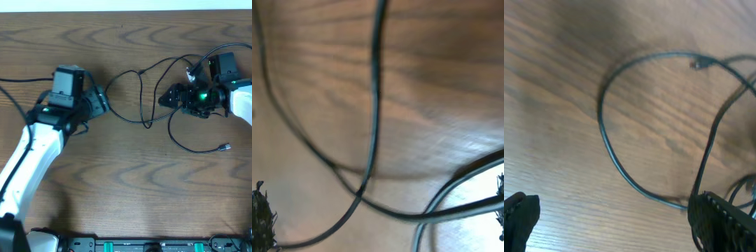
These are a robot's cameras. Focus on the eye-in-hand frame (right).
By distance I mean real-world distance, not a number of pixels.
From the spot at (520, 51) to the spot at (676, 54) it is 17 centimeters.
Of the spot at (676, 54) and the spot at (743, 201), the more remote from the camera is the spot at (743, 201).
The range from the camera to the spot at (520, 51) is 20 centimeters.
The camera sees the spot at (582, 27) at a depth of 22 centimeters.
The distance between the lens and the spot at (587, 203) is 22 centimeters.
